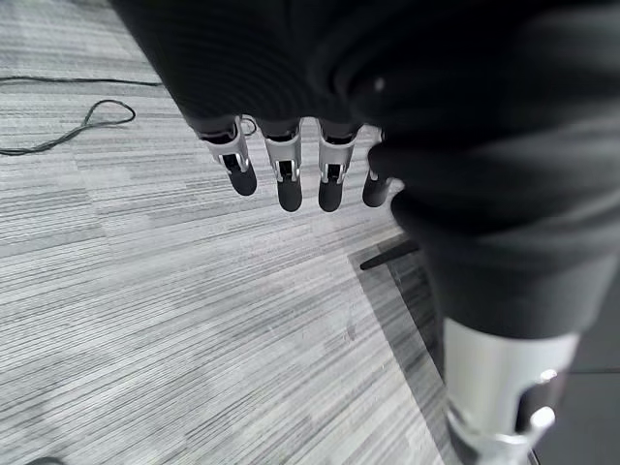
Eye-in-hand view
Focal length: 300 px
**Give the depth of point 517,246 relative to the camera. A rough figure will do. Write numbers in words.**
six centimetres

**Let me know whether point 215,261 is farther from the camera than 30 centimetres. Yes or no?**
yes

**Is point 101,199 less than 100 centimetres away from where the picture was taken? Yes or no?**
yes

